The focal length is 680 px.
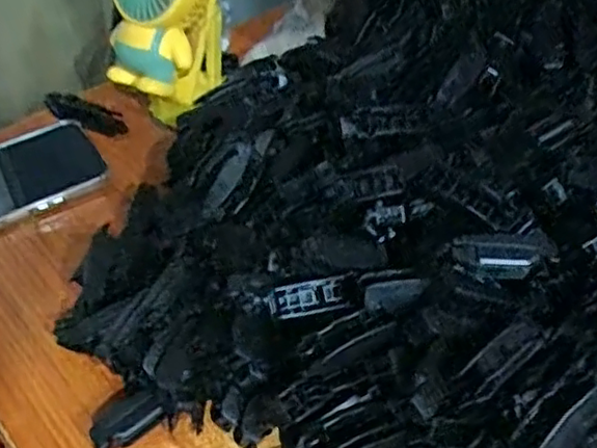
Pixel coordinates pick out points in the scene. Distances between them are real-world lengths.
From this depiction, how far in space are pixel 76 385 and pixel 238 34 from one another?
369mm

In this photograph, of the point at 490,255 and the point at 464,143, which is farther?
the point at 464,143

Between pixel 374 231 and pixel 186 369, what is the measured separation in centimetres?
12.2

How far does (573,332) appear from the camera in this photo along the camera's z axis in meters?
0.319

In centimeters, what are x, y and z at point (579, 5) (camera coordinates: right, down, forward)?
(20.3, -15.8, 51.3)

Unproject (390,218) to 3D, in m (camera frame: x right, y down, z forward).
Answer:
(0.049, -0.003, 0.366)

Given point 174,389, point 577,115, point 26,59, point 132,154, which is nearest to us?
point 174,389

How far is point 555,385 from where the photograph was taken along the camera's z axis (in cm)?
30.6

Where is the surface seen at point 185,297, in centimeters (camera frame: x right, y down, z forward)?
(-6.3, 4.1, 36.9)

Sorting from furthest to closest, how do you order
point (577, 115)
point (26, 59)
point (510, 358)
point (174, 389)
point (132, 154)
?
point (26, 59)
point (132, 154)
point (577, 115)
point (174, 389)
point (510, 358)

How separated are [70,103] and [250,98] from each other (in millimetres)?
147

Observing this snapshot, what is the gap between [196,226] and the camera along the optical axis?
39.8 centimetres

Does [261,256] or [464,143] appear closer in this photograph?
[261,256]

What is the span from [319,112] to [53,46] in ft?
1.507

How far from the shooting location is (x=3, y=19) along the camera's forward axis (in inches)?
27.30

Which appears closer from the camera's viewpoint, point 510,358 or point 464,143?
point 510,358

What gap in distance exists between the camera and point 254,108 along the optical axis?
19.72 inches

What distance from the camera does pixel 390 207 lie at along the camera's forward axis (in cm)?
37.0

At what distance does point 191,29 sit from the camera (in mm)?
475

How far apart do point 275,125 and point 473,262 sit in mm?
173

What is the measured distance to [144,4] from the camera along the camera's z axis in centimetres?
46.1

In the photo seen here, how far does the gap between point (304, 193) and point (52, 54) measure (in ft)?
1.704

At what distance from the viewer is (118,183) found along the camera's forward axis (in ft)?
1.616
